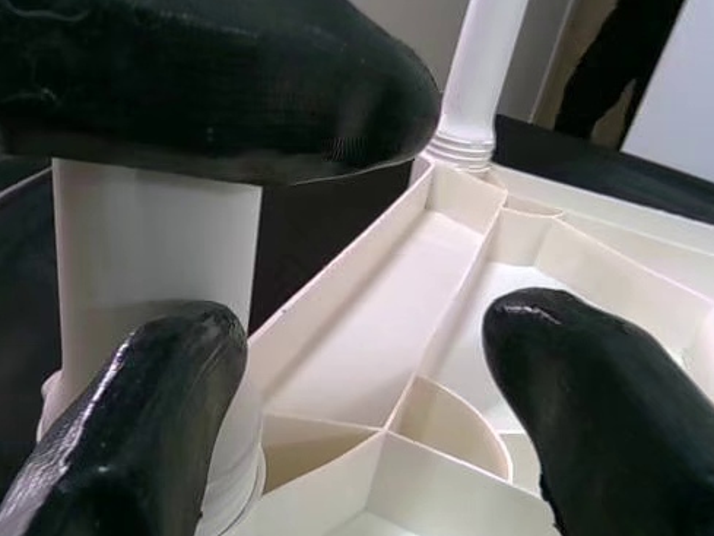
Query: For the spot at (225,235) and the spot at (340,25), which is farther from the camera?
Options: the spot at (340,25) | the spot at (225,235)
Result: the spot at (225,235)
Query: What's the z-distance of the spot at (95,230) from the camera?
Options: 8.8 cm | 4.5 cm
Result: 8.8 cm
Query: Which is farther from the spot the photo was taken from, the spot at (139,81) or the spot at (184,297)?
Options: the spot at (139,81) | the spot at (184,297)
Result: the spot at (184,297)
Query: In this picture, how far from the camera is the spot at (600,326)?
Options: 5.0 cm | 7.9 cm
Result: 7.9 cm
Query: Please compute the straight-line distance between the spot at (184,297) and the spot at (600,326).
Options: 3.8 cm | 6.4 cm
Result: 6.4 cm
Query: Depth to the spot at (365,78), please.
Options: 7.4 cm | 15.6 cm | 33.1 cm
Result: 7.4 cm
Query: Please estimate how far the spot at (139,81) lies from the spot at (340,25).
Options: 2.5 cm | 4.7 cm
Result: 2.5 cm
